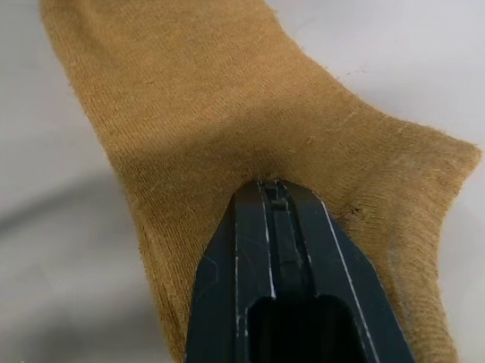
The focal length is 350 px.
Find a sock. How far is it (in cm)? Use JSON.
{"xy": [202, 100], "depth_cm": 10.6}
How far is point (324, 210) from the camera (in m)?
0.071
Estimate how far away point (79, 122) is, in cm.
10.6
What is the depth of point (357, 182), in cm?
9.4
